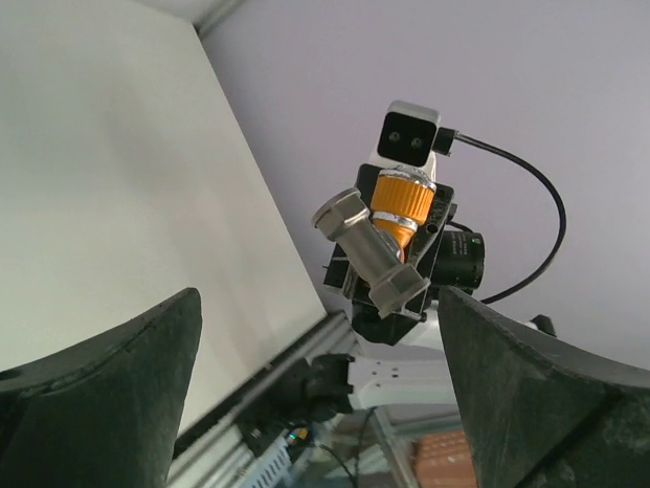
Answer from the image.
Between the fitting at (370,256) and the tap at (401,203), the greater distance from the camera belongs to the tap.
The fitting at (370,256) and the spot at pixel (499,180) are 0.663 m apart.
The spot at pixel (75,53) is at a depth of 0.599 m.
